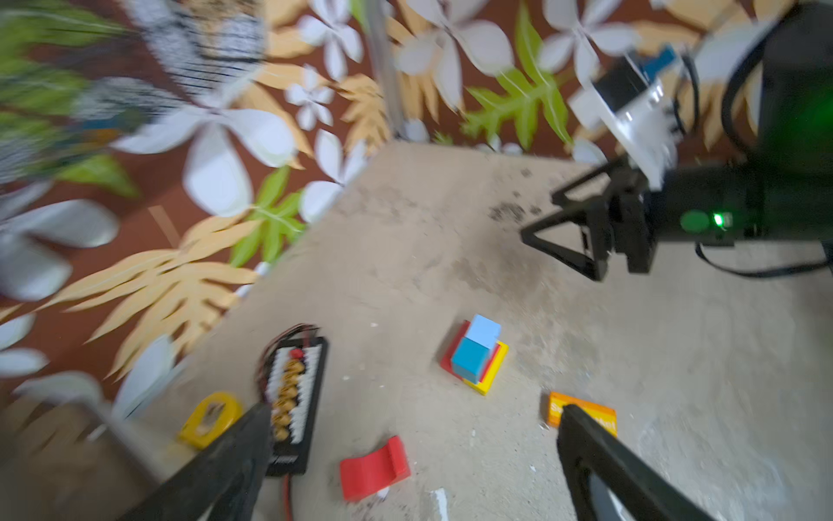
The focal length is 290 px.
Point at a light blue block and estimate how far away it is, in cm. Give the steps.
Location: (470, 359)
Endpoints: (454, 352), (484, 367)
Apparent size = √((484 − 454)² + (367 − 352)²) = 34 px
Real size ≈ 3.3 cm
Depth = focal length × real size ÷ apparent size = 290 × 3.3 ÷ 34 = 28.1 cm
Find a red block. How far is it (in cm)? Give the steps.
Location: (371, 473)
Endpoints: (341, 485), (405, 455)
Apparent size = √((405 − 341)² + (485 − 455)²) = 71 px
Real size ≈ 6.4 cm
Depth = focal length × real size ÷ apparent size = 290 × 6.4 ÷ 71 = 26.1 cm
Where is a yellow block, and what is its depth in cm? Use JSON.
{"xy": [484, 386], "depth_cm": 31.5}
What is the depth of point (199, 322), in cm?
45.9
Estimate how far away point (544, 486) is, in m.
0.265
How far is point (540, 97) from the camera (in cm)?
55.5
